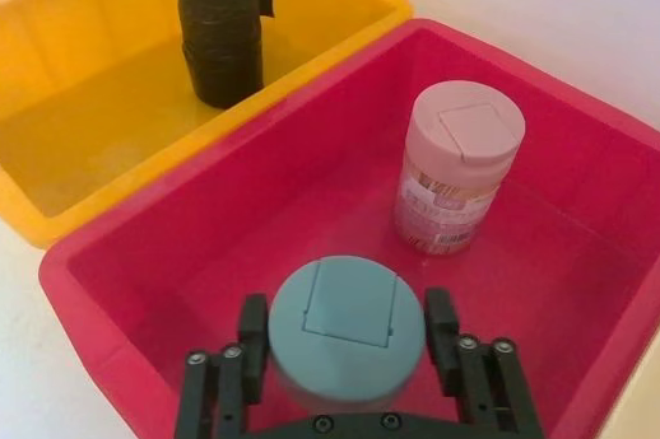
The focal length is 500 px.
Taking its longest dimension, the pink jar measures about 0.09 meters.
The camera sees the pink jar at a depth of 0.21 meters.
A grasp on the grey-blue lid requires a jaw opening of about 0.05 meters.
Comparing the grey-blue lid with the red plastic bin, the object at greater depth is the red plastic bin.
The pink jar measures 0.05 meters across.
